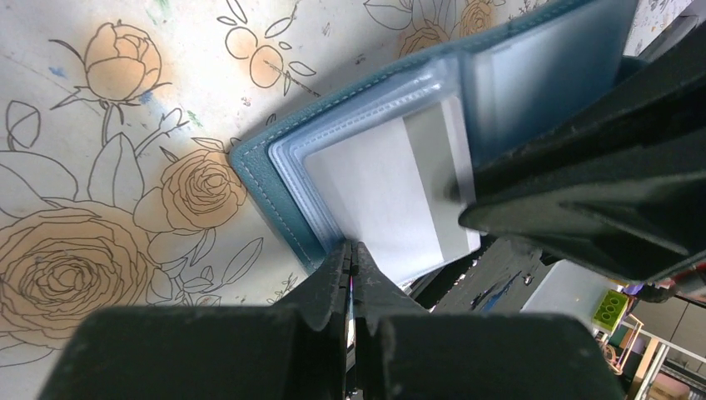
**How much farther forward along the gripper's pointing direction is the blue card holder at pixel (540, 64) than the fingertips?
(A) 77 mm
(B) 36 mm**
B

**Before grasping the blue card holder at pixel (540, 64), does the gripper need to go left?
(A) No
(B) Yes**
A

